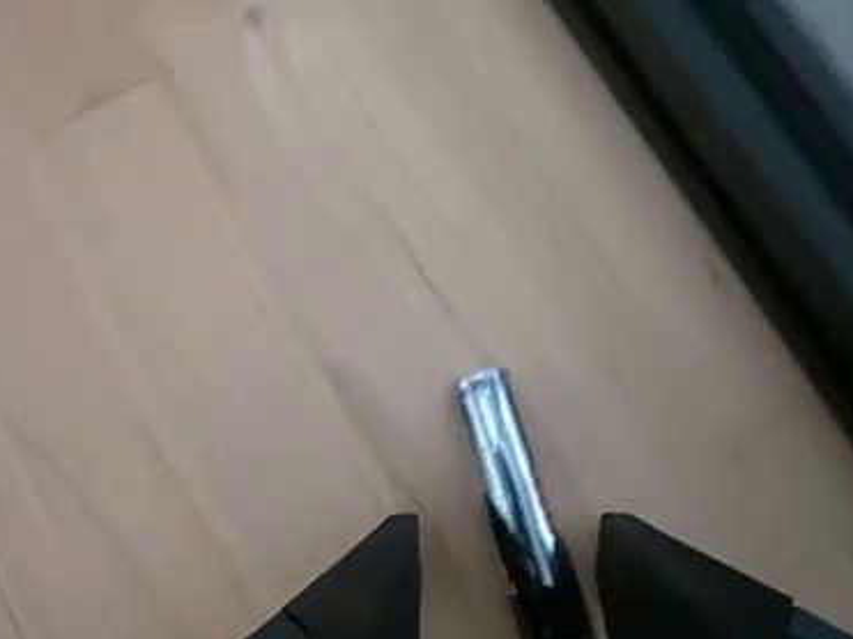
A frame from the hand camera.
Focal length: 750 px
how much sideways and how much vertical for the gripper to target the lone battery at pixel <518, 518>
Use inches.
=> 0.0 inches right, 0.2 inches up.
